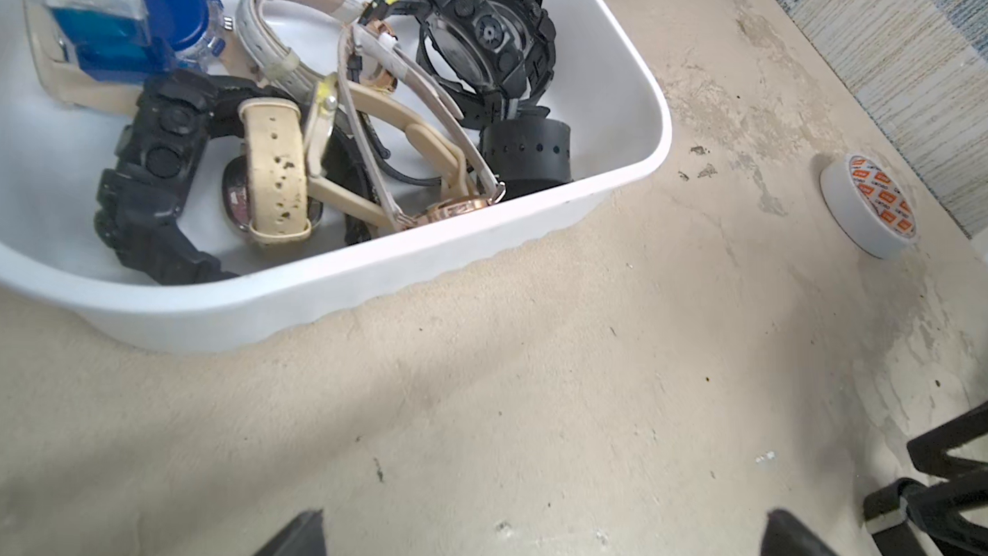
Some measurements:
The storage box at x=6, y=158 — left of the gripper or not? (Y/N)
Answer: Y
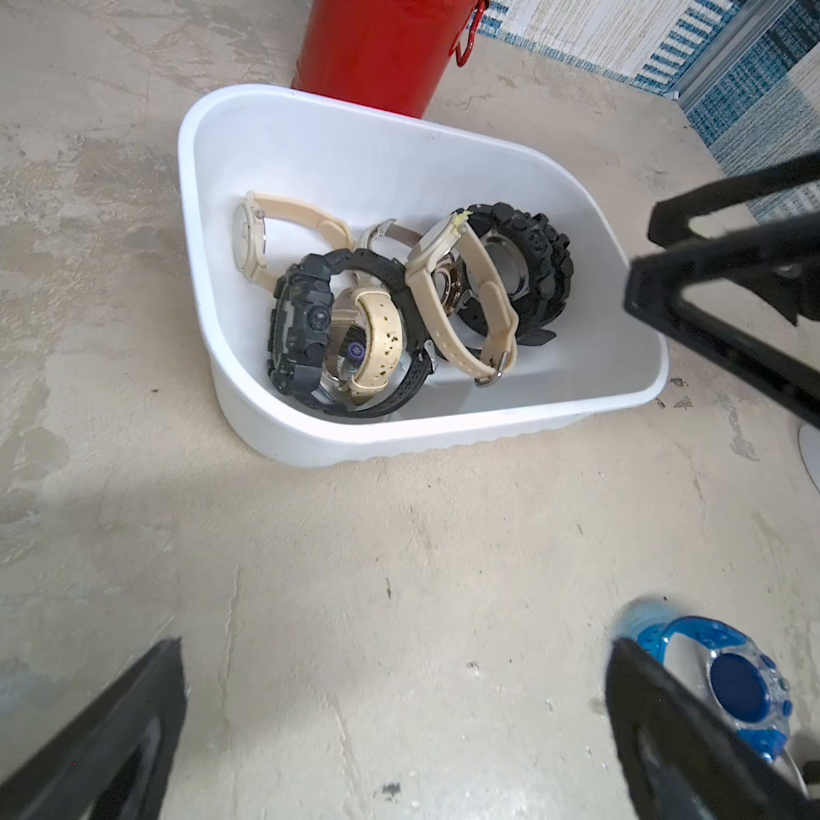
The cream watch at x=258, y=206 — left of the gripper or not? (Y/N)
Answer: Y
